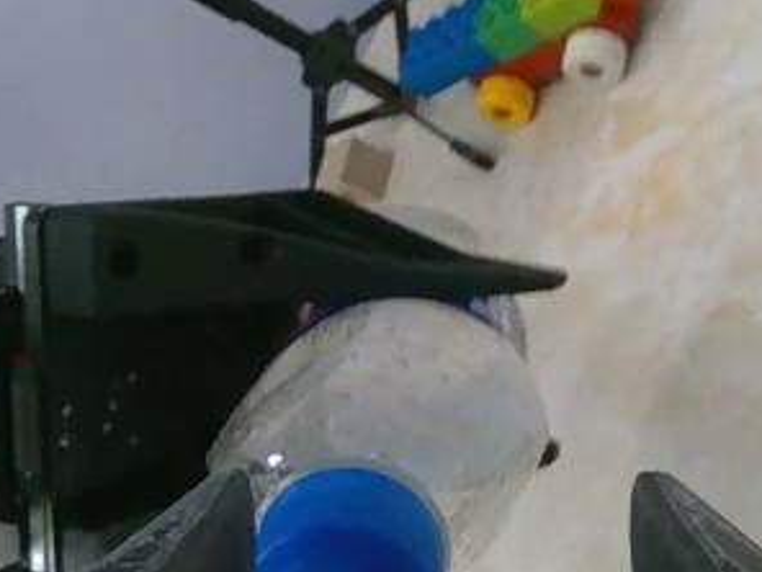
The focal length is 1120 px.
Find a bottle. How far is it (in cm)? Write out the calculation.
Position in the image: (387, 431)
Endpoints: (250, 394), (487, 546)
Apparent size = sqrt((487 - 250)^2 + (546 - 394)^2) = 282 px
Physical size: about 5.6 cm
Depth = focal length * physical size / apparent size = 1120 * 5.6 / 282 = 22.2 cm
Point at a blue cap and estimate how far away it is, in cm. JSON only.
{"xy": [348, 534], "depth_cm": 16.3}
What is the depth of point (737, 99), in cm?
42.9
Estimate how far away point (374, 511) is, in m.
0.168
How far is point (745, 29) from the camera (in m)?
0.441
